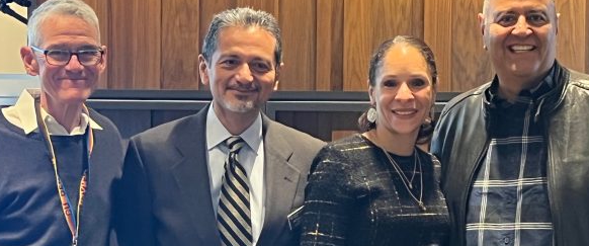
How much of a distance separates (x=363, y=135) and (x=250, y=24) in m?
0.34

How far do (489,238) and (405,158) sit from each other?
245mm

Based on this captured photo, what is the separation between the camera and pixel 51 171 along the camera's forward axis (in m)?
1.96

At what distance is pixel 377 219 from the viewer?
1.95 metres

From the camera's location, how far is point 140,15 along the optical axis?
344 centimetres

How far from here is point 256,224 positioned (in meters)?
2.06

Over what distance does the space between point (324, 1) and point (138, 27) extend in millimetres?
669

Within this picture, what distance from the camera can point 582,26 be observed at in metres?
3.35

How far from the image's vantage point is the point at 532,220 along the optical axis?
200cm

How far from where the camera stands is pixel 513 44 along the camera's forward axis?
2009 mm

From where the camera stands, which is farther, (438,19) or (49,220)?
(438,19)

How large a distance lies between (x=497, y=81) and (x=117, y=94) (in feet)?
5.62

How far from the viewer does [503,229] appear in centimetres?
202

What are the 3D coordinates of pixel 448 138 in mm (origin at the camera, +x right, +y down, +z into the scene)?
(353, 35, 2197)

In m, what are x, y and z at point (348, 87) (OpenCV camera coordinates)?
(0.19, -0.13, 3.43)

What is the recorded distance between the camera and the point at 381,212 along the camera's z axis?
1.95 m

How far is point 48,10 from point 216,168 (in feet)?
1.60

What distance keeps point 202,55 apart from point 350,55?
1313 mm

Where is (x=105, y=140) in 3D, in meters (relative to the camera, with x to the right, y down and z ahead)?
(-0.41, 0.04, 2.09)
